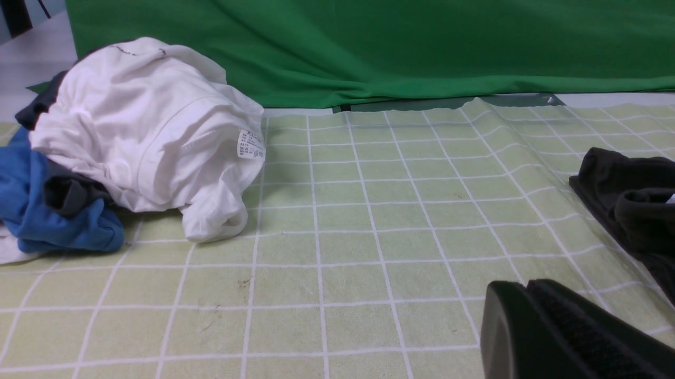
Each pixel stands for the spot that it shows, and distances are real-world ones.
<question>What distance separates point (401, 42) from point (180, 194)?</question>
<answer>37.4 cm</answer>
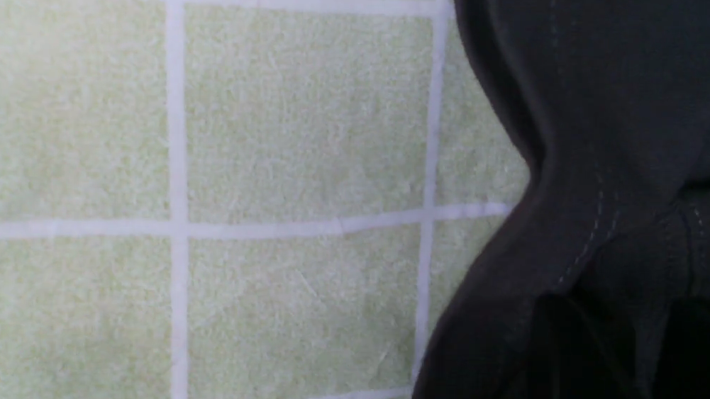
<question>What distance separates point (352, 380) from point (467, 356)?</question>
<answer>2.4 cm</answer>
